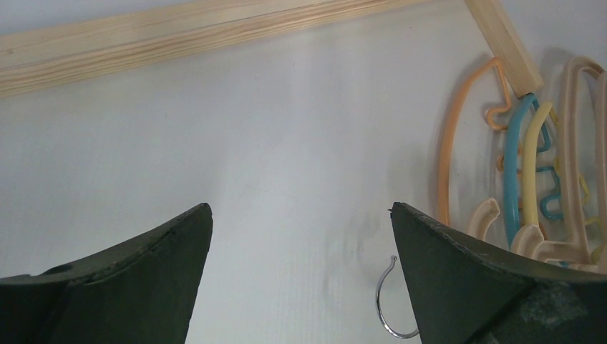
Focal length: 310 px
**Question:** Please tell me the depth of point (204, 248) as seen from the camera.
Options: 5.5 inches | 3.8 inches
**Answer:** 5.5 inches

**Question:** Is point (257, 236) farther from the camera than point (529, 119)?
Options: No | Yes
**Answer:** No

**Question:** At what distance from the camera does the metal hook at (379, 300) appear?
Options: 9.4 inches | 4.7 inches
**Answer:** 9.4 inches

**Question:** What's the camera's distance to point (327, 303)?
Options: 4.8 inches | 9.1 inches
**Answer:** 9.1 inches

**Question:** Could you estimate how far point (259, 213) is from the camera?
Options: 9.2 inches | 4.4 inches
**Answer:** 9.2 inches

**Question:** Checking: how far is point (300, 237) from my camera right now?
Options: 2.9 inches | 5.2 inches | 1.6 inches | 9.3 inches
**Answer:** 9.3 inches

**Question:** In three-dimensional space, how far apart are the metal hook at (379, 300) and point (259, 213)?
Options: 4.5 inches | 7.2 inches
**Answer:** 4.5 inches

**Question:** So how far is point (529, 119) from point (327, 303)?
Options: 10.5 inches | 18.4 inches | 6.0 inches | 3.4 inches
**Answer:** 10.5 inches

